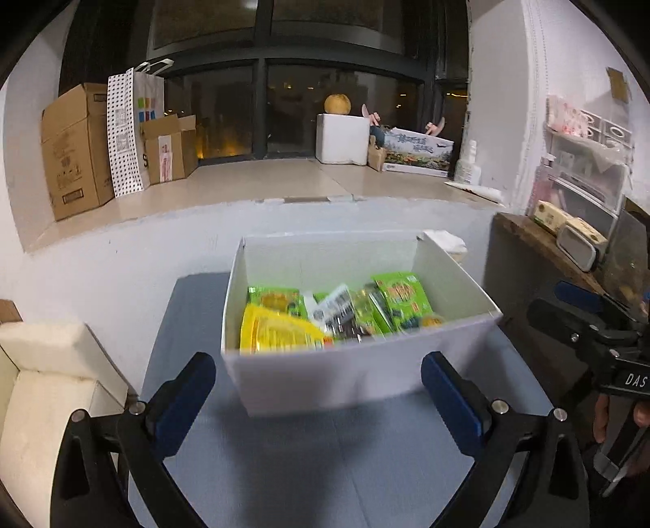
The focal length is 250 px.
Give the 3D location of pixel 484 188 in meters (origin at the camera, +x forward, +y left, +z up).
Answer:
(0.639, -0.531, 0.300)

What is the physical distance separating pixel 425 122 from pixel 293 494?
1.26 metres

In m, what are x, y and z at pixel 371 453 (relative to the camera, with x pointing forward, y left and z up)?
(0.214, -0.053, -0.181)

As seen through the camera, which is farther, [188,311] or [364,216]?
[364,216]

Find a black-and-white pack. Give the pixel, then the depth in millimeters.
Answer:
[339, 311], 317 millimeters

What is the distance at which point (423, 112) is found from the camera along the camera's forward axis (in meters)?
0.86

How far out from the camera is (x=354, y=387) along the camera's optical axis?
234mm

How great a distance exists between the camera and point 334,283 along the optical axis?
40.2 centimetres

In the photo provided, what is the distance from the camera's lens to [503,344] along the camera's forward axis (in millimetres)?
334

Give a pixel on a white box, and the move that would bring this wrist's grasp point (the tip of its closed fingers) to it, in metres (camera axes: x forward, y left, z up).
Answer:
[309, 378], offset (0.077, 0.009, -0.050)

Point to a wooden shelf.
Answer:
(540, 248)

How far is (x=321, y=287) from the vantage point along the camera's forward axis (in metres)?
0.40

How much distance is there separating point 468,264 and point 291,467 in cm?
73.3

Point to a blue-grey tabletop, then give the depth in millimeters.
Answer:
[333,467], 201 millimeters

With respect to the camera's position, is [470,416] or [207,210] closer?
[470,416]

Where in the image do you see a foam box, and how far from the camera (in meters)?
(343,138), 0.738 meters

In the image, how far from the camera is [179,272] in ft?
1.56

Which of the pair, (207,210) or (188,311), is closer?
(188,311)

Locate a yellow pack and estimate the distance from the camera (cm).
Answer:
(276, 331), 27.0 cm

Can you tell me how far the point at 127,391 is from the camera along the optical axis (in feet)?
2.06

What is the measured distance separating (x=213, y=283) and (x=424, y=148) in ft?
2.63

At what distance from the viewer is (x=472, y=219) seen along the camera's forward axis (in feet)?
1.93

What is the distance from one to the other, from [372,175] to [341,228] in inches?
11.15
